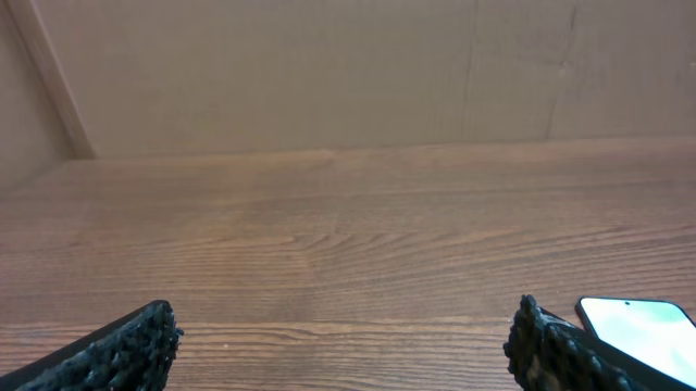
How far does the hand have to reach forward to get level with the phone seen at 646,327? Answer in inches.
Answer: 4.9 inches.
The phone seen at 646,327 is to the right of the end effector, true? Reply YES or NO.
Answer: YES.
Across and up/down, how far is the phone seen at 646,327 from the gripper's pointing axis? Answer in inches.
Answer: Right 8.9 inches / down 5.3 inches.
